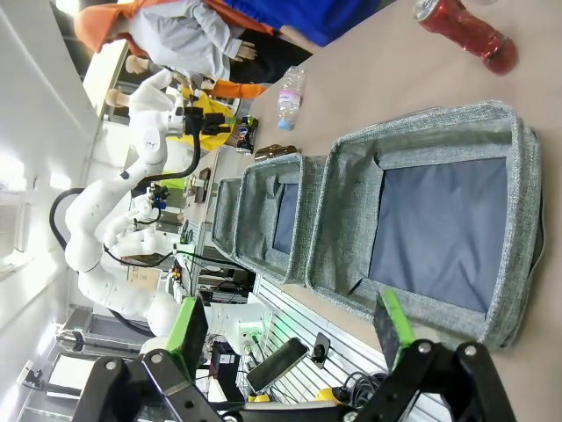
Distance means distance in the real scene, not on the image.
Please estimate how far the spot at (355, 346) lies from the spot at (441, 84). Reply in plain English.

As the crow flies, the spot at (355, 346) to the spot at (441, 84) is 52.8 cm.

From where the camera is, is the spot at (198, 215) the more distant one compared to the spot at (529, 220)?

Yes

What depth would a depth sensor at the camera report for the spot at (355, 346)? Reply in plain English.

In this image, the depth of the spot at (355, 346) is roughly 62.9 cm.

How far is the spot at (529, 220) located from the spot at (258, 326)? Reply in plain English.

Straight-line distance, the spot at (529, 220) to the spot at (258, 326): 93.2 cm.

How far is the spot at (258, 326) from where the picture was taken? Reply in plain English.

The camera is separated from the spot at (258, 326) by 101.7 cm.

Tell me if the spot at (267, 315) is beyond 170 cm from the camera.

No

Estimate depth: the spot at (123, 239). Reply in plain English.

The estimated depth of the spot at (123, 239) from the camera is 240.7 cm.

Tell me how far into the scene the spot at (441, 84) sits, measured from the camera. Reply in plain English.

In camera coordinates, the spot at (441, 84) has a depth of 36.7 cm.

